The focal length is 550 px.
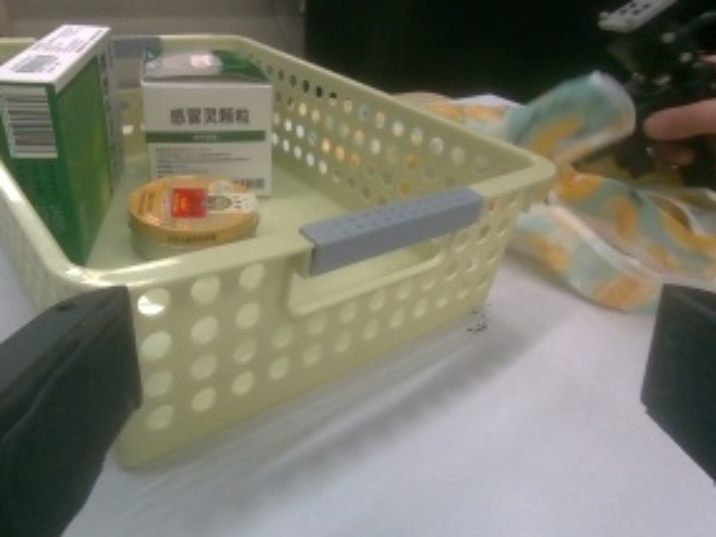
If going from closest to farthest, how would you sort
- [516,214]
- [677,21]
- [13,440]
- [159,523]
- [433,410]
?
[13,440]
[159,523]
[433,410]
[516,214]
[677,21]

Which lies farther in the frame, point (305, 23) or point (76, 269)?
point (305, 23)

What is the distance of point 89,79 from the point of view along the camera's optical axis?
0.28m

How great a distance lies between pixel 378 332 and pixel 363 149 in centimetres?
14.7

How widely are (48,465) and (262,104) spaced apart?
0.29 m

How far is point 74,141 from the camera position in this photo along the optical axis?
252 millimetres

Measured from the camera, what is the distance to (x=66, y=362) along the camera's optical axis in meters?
0.07

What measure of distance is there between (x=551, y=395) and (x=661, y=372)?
0.16 meters

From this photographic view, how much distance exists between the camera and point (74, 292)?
0.13 metres

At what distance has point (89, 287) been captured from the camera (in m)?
0.12

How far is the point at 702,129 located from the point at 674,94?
0.03m

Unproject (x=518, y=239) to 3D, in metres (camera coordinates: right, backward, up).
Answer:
(0.096, -0.331, 0.017)

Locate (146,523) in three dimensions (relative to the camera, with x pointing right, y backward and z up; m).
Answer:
(-0.065, -0.164, -0.079)

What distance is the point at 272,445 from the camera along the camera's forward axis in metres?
0.20

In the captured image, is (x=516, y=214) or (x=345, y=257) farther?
(x=516, y=214)

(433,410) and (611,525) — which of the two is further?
(433,410)

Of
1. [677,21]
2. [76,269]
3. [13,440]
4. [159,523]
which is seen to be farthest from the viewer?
[677,21]

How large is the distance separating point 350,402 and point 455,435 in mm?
43

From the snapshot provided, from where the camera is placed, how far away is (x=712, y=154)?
1.301 ft

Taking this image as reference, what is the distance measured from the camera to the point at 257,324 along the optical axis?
176mm

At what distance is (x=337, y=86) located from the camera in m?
0.34

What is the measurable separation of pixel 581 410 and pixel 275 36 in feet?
5.74

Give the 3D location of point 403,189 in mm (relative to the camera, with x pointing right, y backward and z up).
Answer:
(26, -318, 46)
